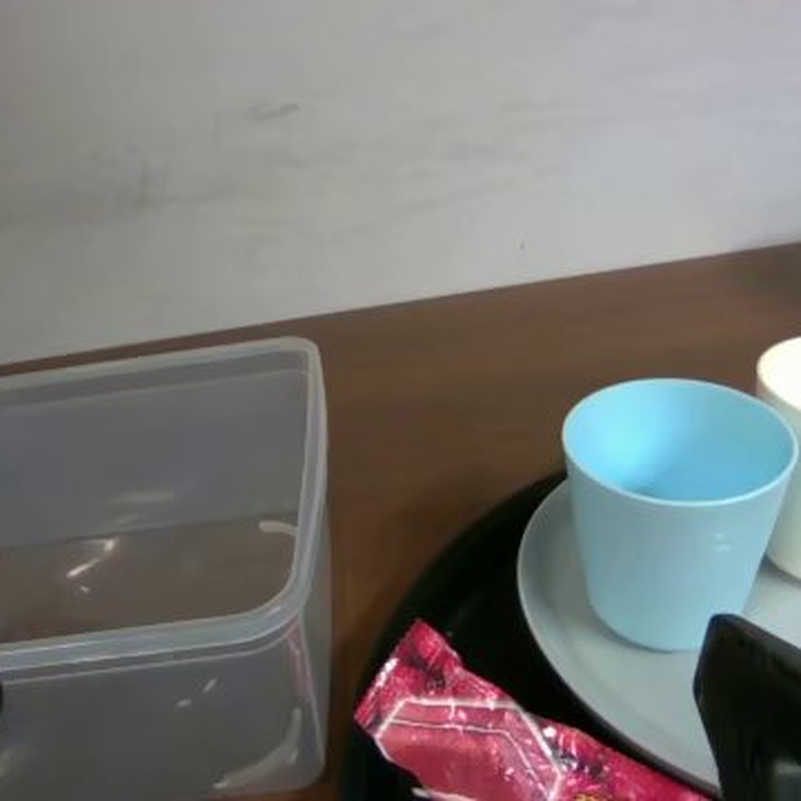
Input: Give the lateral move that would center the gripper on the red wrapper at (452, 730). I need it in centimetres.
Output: 3.5 cm to the right
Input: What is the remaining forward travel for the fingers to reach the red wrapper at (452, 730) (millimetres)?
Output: About 102 mm
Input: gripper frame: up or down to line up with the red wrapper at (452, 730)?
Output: Down
